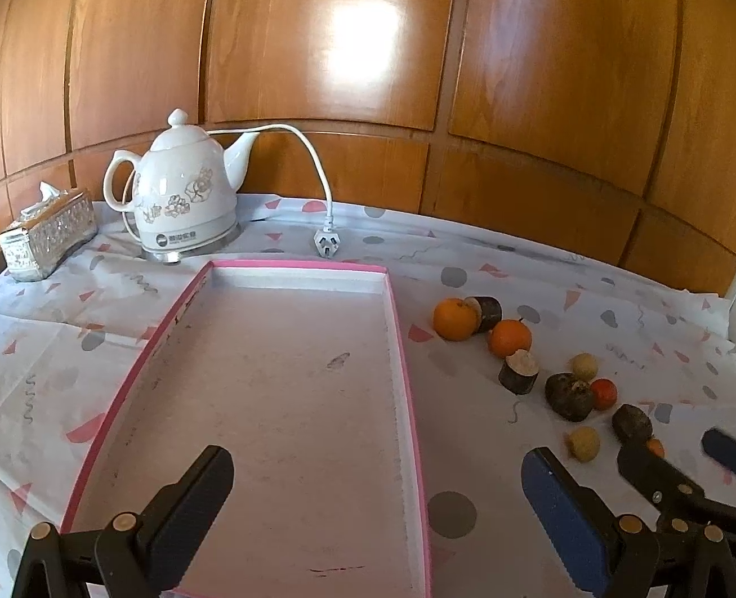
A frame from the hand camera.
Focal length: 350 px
spatial distance the point at column 500, row 164 to the kettle at column 177, row 190: 45 centimetres
spatial distance the point at column 92, row 349 to the fruits at column 570, row 398: 43 centimetres
spatial distance the point at column 574, row 255 to the point at column 287, row 272: 46 centimetres
spatial distance the point at column 313, row 55 to the point at column 377, row 86: 11 centimetres
distance camera to the kettle at column 177, row 190: 36 centimetres
the fruits at column 570, row 398 range from camera: 24 centimetres
the point at column 287, row 272 z-depth: 34 centimetres
camera-to-point at column 500, row 164 distance: 48 centimetres
